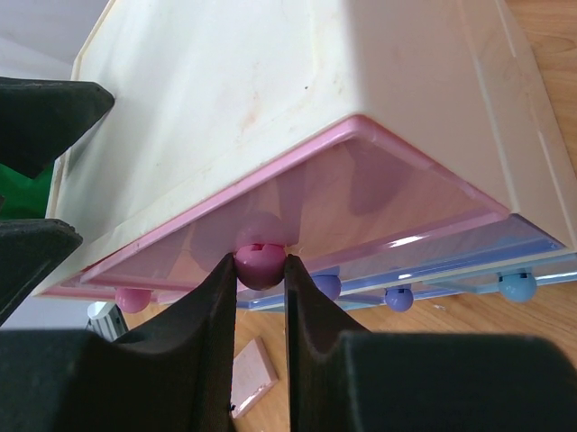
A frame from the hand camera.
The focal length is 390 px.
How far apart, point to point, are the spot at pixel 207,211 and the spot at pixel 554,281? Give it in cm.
About 23.3 centimetres

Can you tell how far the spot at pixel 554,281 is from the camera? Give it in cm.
About 23.9 centimetres

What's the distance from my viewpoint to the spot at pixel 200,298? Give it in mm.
About 98 millimetres

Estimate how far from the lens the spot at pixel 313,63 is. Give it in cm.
About 8.3 centimetres

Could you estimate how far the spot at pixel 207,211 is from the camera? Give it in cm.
About 10.3 centimetres

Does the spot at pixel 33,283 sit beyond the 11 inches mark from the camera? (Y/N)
N

